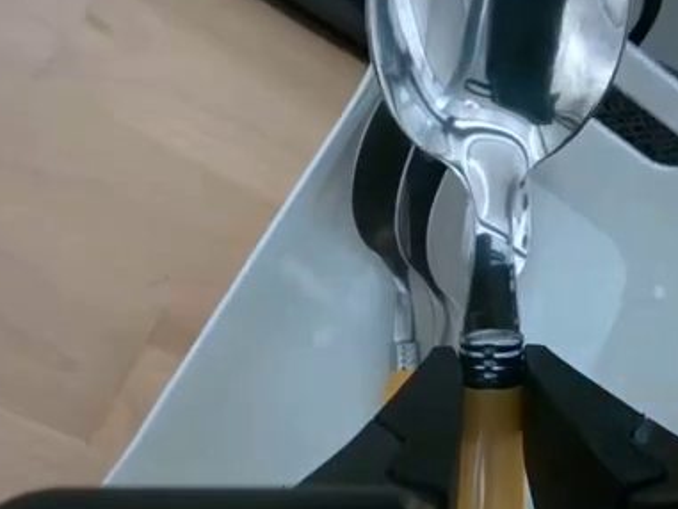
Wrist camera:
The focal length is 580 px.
Operator: Measured from the camera, is the point at (230,120) farther than the orange-handled silver spoon at (493,54)?
Robot: yes
Operator: Along the viewing direction, how far away is the point at (278,468) (meters)?
Robot: The point at (278,468) sits about 0.192 m away.
Operator: Find how much deeper the point at (321,11) is than the point at (486,24) in this image. In meters, please.
Robot: It's 0.095 m farther away.
Operator: How far does the camera sit from the point at (116,82) (meters)?
Robot: Approximately 0.204 m.
Operator: Find the distance between the point at (212,153) and the camera. In meters, please.
Robot: It's roughly 0.205 m from the lens.
Operator: For this image, determine the depth of the point at (346,93). In meters, please.
Robot: Its depth is about 0.215 m.
